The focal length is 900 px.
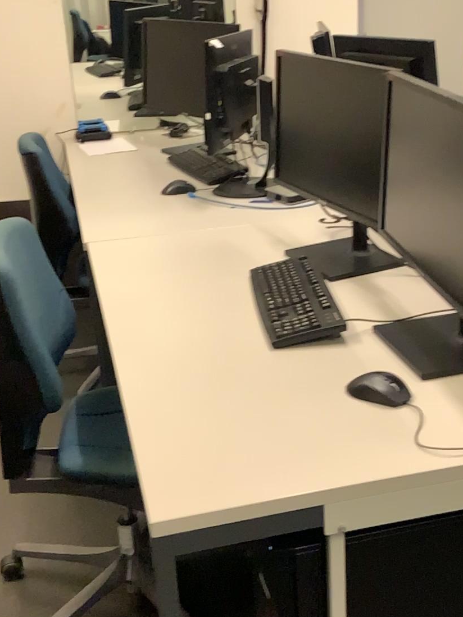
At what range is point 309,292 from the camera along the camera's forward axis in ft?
6.62

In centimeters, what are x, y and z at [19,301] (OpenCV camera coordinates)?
(-48, -2, 204)

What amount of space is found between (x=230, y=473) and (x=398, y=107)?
82 centimetres

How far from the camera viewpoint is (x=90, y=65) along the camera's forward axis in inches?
158

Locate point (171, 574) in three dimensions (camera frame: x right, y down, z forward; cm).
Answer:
(-9, 40, 137)

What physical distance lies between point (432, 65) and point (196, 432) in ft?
5.20

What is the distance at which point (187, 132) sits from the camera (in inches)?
152

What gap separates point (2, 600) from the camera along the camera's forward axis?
2259mm

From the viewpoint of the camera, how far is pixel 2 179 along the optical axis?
4052mm

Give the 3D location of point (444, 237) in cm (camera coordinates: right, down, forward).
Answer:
(39, -13, 164)

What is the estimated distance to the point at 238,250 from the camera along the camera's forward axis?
245 cm

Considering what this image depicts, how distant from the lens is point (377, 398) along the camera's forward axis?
5.16 feet

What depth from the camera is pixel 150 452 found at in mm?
1498

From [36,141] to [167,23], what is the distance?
28.3 inches

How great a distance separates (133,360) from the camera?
183cm
